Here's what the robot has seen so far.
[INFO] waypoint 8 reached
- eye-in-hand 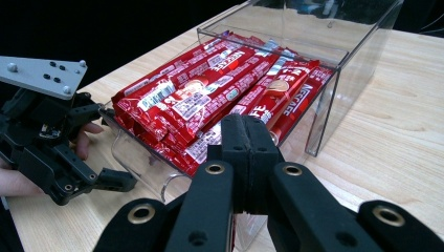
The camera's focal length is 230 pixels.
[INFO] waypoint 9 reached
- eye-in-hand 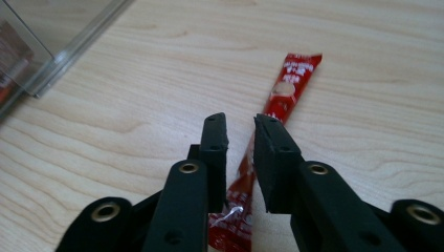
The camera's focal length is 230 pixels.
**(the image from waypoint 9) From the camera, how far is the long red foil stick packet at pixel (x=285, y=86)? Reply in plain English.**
Roughly 160 millimetres.

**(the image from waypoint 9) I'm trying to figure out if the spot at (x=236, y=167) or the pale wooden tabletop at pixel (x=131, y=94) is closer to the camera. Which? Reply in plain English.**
The spot at (x=236, y=167) is the nearer one.

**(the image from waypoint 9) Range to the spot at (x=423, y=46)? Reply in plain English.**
That's 183 millimetres.

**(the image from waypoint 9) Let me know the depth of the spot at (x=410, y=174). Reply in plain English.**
It's roughly 130 millimetres from the lens.

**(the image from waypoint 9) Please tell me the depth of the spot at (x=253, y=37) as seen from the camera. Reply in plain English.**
198 millimetres, roughly.

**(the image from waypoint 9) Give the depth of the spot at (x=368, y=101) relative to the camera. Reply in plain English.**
I'd say 157 millimetres.

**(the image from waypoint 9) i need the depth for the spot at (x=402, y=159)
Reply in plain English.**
Maybe 134 millimetres.

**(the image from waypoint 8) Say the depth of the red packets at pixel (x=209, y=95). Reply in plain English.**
About 162 millimetres.

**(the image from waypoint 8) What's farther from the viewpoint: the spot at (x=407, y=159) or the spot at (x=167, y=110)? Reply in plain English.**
The spot at (x=407, y=159) is further away.

